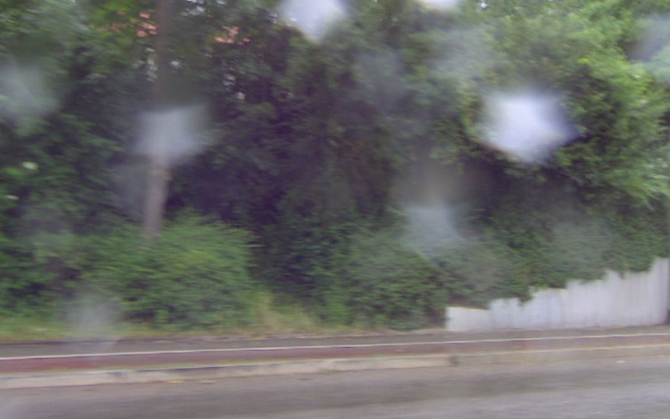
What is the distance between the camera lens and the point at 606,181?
17060 millimetres

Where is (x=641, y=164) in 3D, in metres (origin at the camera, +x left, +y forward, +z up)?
(-5.95, 17.58, 0.84)

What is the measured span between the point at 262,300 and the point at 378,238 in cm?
262

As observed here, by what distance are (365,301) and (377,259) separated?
74 centimetres

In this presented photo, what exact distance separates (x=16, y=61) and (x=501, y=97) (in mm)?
8418

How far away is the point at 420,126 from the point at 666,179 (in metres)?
6.12

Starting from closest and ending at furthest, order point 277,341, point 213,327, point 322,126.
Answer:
point 277,341
point 213,327
point 322,126

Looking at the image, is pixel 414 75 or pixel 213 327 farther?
pixel 414 75

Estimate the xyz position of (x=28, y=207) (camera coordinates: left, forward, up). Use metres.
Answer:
(5.22, 13.27, 0.04)

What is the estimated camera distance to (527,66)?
1610 cm

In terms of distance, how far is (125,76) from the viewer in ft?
54.3

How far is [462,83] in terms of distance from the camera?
1468 cm

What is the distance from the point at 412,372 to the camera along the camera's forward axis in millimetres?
9897

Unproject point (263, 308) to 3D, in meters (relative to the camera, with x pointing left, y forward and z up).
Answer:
(1.21, 13.51, -1.59)

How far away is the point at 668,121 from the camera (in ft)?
60.5

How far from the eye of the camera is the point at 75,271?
1335 cm

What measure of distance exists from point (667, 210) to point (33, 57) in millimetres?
13058

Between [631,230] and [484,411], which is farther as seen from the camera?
[631,230]

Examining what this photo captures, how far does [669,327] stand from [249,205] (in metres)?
8.28

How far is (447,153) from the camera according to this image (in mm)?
14607

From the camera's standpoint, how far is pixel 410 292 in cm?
1483

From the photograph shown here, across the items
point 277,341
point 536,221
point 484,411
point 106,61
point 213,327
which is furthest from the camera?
point 536,221

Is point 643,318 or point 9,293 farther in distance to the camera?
point 643,318
